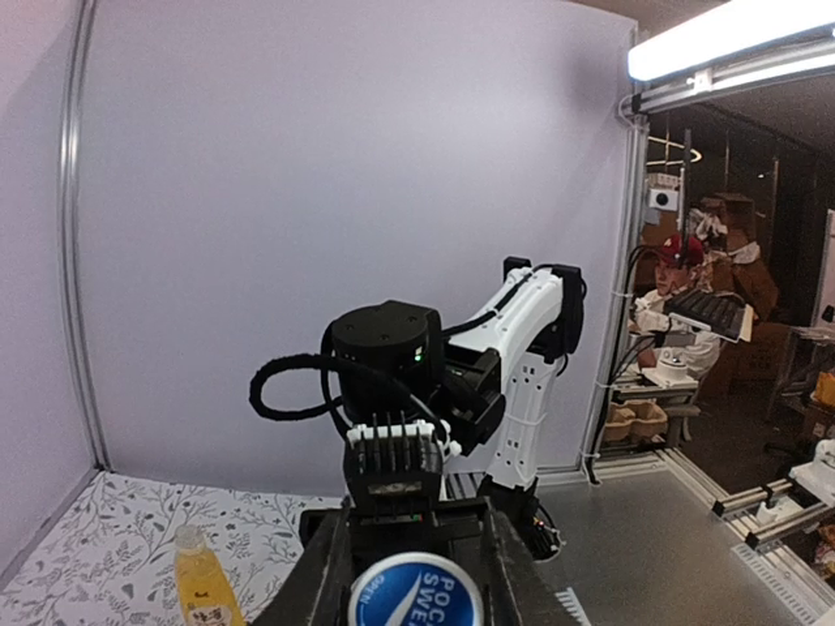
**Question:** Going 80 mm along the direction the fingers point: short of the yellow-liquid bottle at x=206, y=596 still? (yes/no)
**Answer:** yes

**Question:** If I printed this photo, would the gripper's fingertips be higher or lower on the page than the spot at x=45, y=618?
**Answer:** higher

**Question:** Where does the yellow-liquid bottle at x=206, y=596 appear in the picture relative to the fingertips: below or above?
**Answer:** below

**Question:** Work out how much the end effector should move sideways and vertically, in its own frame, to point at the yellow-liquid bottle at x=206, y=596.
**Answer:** 7.9 in to the left; 12.3 in down

